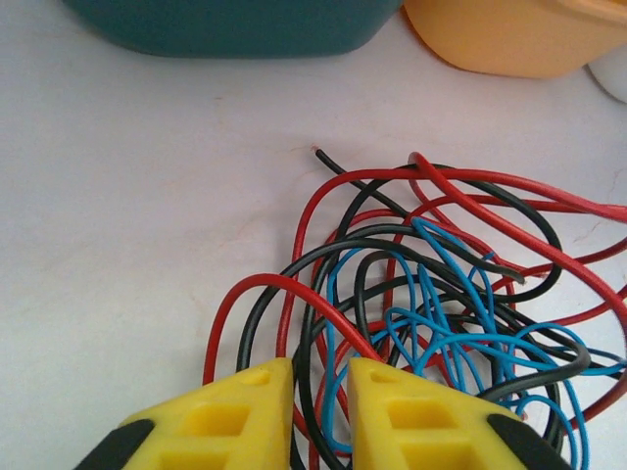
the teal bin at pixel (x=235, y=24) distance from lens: 0.131 m
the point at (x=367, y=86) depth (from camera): 0.185 m
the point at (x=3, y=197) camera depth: 0.112 m
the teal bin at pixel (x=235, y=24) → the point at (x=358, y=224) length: 0.086 m
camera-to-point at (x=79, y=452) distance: 0.103 m
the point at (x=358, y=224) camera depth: 0.159 m
